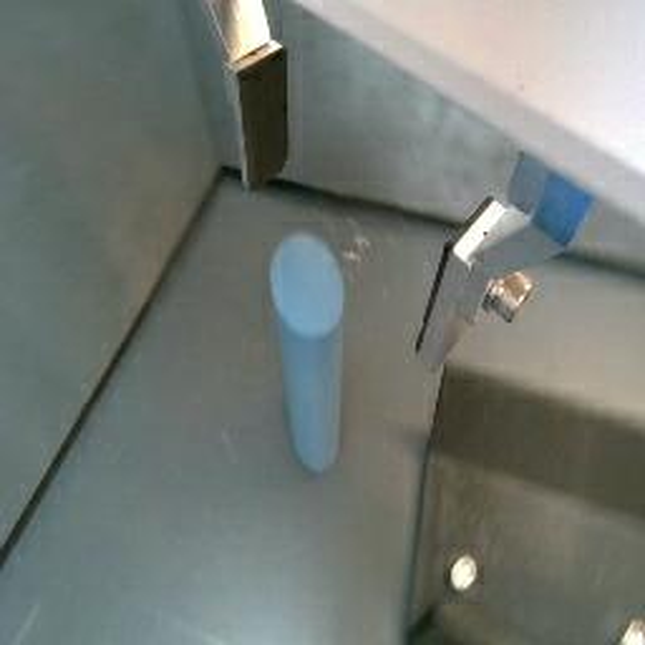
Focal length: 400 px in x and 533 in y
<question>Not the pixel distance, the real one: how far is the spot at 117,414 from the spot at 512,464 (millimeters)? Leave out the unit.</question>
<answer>236</answer>
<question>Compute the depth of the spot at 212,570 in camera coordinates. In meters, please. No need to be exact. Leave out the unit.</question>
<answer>0.20</answer>
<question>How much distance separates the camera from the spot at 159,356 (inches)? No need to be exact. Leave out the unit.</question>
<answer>11</answer>
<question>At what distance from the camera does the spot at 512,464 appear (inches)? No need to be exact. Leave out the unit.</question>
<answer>8</answer>
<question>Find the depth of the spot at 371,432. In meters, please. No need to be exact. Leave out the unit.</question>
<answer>0.24</answer>
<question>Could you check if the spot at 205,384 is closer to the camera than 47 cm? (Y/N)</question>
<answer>Y</answer>
